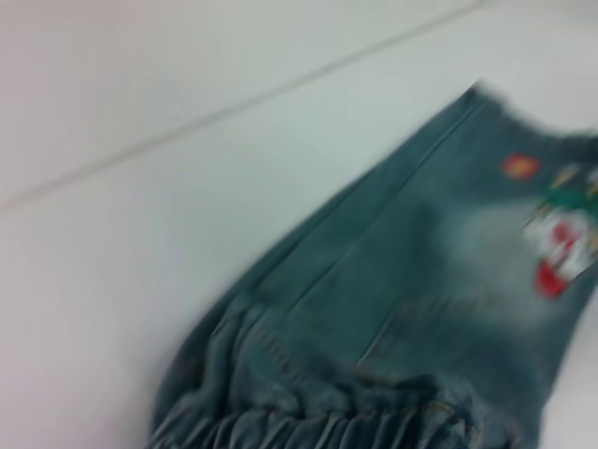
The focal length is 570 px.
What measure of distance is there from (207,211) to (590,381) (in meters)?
0.28

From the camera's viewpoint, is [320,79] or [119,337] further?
[320,79]

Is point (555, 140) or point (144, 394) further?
point (555, 140)

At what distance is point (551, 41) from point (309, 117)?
34.9cm

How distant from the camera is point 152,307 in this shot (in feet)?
1.17

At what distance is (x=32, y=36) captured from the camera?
0.49 meters

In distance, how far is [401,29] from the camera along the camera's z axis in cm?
61.4

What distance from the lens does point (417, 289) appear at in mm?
392

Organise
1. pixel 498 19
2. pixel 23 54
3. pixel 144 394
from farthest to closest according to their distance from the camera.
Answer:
pixel 498 19 > pixel 23 54 > pixel 144 394

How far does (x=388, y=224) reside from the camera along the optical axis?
1.391 ft

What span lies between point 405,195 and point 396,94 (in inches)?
5.50

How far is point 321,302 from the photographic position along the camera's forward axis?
0.37 metres

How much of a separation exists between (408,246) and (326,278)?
0.239ft

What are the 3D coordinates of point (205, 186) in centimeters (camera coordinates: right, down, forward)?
(-6.5, -3.1, 42.5)

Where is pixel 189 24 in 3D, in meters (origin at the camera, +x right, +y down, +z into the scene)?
(-0.097, -0.191, 0.541)

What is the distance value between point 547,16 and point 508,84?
6.99 inches

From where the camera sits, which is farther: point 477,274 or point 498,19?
point 498,19

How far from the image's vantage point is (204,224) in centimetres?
40.4

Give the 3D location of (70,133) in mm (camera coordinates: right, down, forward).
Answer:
(-166, -70, 429)

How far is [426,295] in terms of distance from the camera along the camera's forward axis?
1.281ft

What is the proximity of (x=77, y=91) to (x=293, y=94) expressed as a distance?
18.1 centimetres

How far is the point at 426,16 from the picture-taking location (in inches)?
25.25

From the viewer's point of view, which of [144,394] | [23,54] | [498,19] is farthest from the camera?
[498,19]
